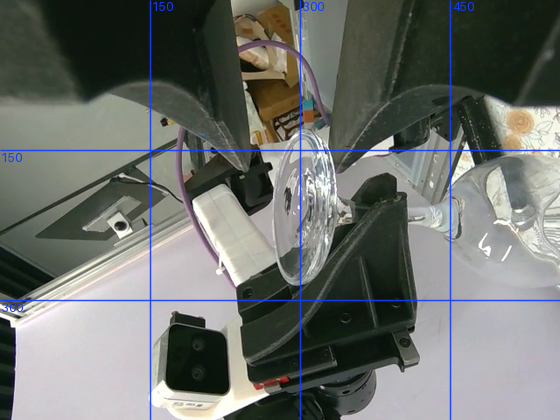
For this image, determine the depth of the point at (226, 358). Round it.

9 inches

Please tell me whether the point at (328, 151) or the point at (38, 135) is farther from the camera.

the point at (38, 135)

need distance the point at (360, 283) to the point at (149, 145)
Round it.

126 inches

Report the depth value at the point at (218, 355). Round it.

9 inches

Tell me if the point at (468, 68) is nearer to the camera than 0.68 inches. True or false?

false

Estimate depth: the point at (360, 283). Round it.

7 inches

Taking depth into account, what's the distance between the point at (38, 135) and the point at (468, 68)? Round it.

128 inches

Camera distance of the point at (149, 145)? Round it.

120 inches

